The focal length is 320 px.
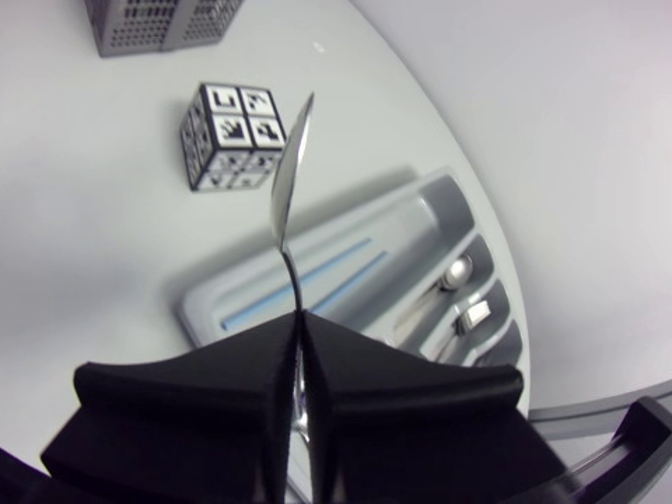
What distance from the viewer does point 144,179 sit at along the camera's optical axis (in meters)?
0.20

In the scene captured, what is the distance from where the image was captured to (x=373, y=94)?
44.6 centimetres

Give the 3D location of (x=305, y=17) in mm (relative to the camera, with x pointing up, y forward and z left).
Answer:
(386, 421, 40)

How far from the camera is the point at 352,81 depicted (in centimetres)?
42.2

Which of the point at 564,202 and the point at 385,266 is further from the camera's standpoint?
the point at 564,202

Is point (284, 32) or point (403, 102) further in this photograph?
point (403, 102)

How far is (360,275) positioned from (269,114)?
0.17m

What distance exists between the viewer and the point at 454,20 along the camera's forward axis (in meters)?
0.49

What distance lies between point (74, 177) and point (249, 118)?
138 mm

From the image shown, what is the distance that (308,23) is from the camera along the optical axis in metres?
0.42

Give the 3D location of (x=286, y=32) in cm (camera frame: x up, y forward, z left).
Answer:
(31.1, 37.1, 6.3)

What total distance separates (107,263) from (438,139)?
54.7 cm

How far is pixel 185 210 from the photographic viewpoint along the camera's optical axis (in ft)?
0.71

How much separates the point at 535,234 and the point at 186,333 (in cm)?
66.9

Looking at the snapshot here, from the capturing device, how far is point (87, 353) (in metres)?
0.15

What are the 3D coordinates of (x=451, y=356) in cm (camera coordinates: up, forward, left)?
(-12.7, 35.6, -14.2)

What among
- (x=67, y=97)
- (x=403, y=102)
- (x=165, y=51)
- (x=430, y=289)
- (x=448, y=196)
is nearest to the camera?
(x=67, y=97)

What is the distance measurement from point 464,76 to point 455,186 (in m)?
0.33

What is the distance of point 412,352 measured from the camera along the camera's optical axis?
0.30 metres

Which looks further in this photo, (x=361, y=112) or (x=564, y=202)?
(x=564, y=202)

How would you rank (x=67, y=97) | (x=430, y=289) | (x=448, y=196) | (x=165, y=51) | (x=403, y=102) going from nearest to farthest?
(x=67, y=97), (x=165, y=51), (x=430, y=289), (x=448, y=196), (x=403, y=102)

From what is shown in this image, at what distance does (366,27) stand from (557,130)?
44.4 centimetres

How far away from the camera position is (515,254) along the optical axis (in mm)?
636
